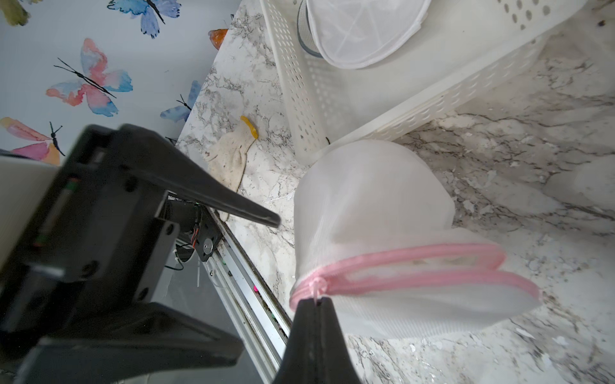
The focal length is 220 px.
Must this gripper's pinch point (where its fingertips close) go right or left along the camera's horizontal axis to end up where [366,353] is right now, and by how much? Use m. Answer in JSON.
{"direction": "right", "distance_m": 0.069}

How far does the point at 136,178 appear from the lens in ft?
0.315

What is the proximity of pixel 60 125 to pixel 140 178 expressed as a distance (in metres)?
0.653

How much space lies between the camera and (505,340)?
0.648ft

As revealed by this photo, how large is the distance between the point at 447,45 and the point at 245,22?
0.459 m

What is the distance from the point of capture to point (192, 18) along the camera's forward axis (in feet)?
1.812

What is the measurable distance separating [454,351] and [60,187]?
31.6 centimetres

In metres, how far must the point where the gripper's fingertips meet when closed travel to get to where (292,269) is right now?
0.247

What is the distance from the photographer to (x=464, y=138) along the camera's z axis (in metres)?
0.239

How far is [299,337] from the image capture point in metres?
0.071

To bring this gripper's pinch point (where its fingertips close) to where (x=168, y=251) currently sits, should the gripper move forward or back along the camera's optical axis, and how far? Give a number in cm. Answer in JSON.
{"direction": "forward", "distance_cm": 3.5}

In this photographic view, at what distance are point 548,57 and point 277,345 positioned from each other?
0.458 m

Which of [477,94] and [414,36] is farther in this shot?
[414,36]

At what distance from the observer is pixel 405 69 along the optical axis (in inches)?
10.96

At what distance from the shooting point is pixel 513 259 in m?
0.203

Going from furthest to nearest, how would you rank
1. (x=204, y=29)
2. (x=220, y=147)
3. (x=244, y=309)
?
(x=204, y=29) > (x=220, y=147) > (x=244, y=309)

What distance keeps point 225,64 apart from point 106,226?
0.553 meters

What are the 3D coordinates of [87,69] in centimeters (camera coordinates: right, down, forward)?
(-49.7, -25.3, 48.2)

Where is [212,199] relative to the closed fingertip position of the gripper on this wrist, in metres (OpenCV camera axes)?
(-0.046, -0.047, 0.006)

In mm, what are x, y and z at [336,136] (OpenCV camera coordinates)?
(41, -75, 322)

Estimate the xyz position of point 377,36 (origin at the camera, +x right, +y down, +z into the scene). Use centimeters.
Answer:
(8.9, -18.9, 28.1)

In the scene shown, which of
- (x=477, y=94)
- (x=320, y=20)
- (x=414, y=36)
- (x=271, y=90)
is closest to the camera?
(x=477, y=94)

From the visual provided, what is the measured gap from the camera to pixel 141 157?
0.093 meters

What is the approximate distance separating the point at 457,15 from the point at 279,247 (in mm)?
373

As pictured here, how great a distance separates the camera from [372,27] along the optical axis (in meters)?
0.284
